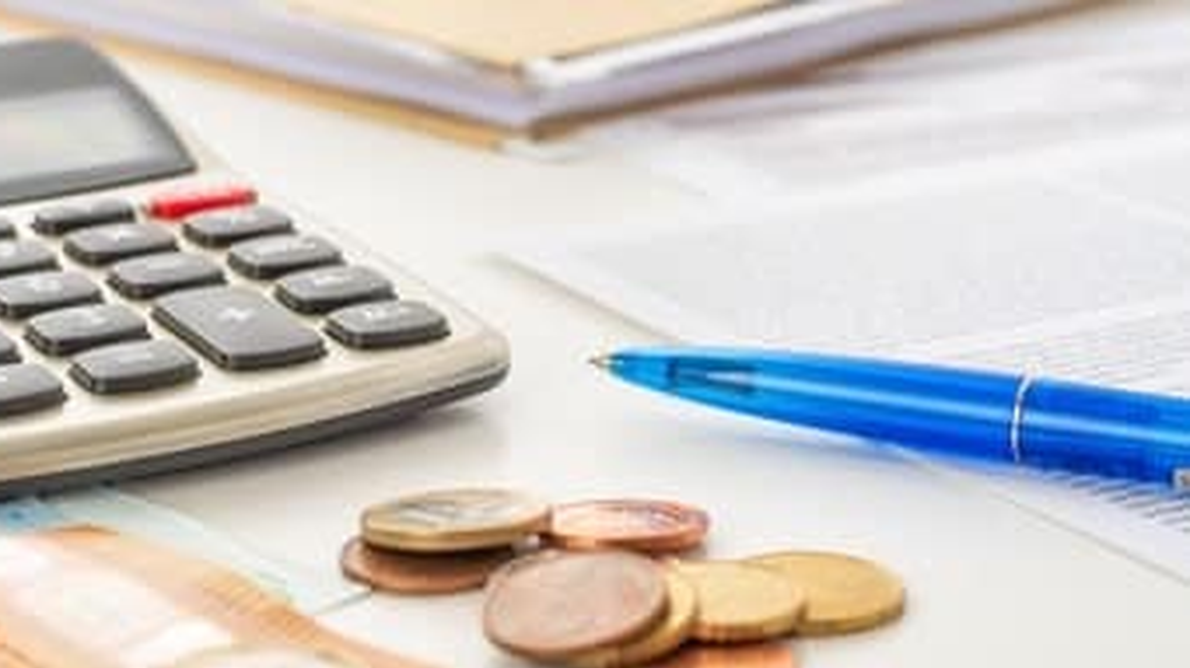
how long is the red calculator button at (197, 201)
1.5 centimetres.
